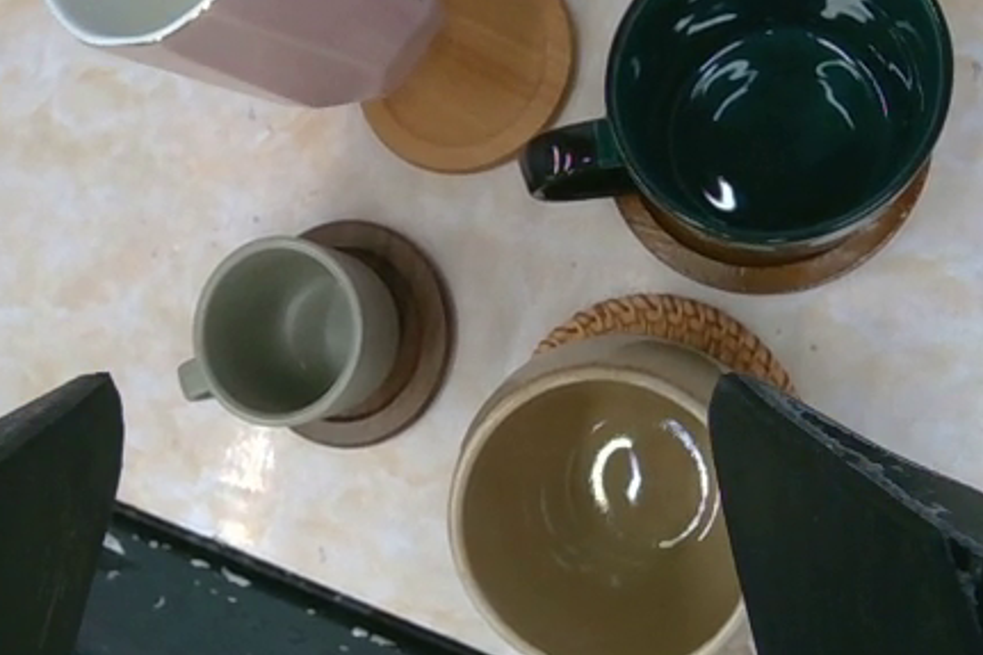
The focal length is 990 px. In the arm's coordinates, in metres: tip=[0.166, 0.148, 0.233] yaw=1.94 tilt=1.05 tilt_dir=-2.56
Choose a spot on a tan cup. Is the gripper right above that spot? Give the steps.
Tan cup: at (585, 512)
Where the gripper would land: (630, 396)
Gap right in the image ≈ -0.015 m
Gap up in the image ≈ -0.039 m
Image right, in the arm's axes = (cos(yaw), sin(yaw)) = (cos(1.94), sin(1.94)) = (-0.361, 0.933)
Image up, in the arm's axes = (-sin(yaw), cos(yaw)) = (-0.933, -0.361)
Move = gap right * image right + gap up * image up = -0.015 * (-0.361, 0.933) + (-0.039) * (-0.933, -0.361) = (0.042, 0.000) m
Target = tip + move = (0.166, 0.148) + (0.042, 0.000) = (0.208, 0.148) m
Distance to move = sqrt(0.042^2 + 0.000^2) = 0.042 m
Lined up (within 0.02 m)? 0.042 >= 0.02, so no
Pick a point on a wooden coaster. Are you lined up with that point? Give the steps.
Wooden coaster: at (477, 101)
Where the gripper would land: (630, 396)
Gap right in the image ≈ -0.058 m
Gap up in the image ≈ 0.114 m
Image right, in the arm's axes = (cos(yaw), sin(yaw)) = (cos(1.94), sin(1.94)) = (-0.361, 0.933)
Image up, in the arm's axes = (-sin(yaw), cos(yaw)) = (-0.933, -0.361)
Move = gap right * image right + gap up * image up = -0.058 * (-0.361, 0.933) + 0.114 * (-0.933, -0.361) = (-0.085, -0.095) m
Target = tip + move = (0.166, 0.148) + (-0.085, -0.095) = (0.081, 0.053) m
Distance to move = sqrt((-0.085)^2 + (-0.095)^2) = 0.127 m
Lined up (within 0.02 m)? 0.127 >= 0.02, so no
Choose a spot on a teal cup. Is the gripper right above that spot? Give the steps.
Teal cup: at (778, 55)
Where the gripper would land: (630, 396)
Gap right in the image ≈ 0.054 m
Gap up in the image ≈ 0.113 m
Image right, in the arm's axes = (cos(yaw), sin(yaw)) = (cos(1.94), sin(1.94)) = (-0.361, 0.933)
Image up, in the arm's axes = (-sin(yaw), cos(yaw)) = (-0.933, -0.361)
Move = gap right * image right + gap up * image up = 0.054 * (-0.361, 0.933) + 0.113 * (-0.933, -0.361) = (-0.125, 0.010) m
Target = tip + move = (0.166, 0.148) + (-0.125, 0.010) = (0.041, 0.158) m
Distance to move = sqrt((-0.125)^2 + 0.010^2) = 0.125 m
Lined up (within 0.02 m)? 0.125 >= 0.02, so no
